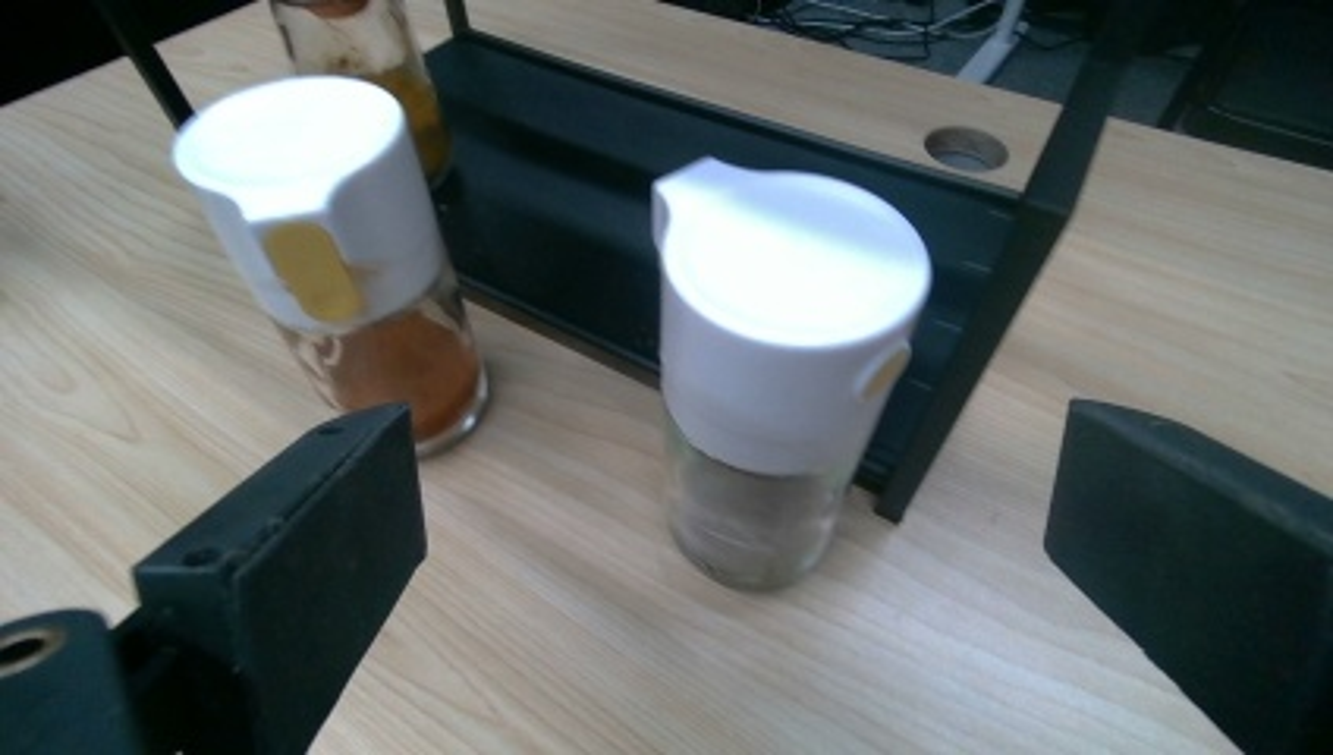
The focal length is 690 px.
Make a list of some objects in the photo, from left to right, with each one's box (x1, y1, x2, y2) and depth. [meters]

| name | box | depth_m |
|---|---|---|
| black metal rack | [97, 0, 1154, 522] | 0.354 |
| glass jar with spice | [173, 76, 487, 453] | 0.167 |
| white lidded glass jar | [654, 157, 931, 588] | 0.142 |

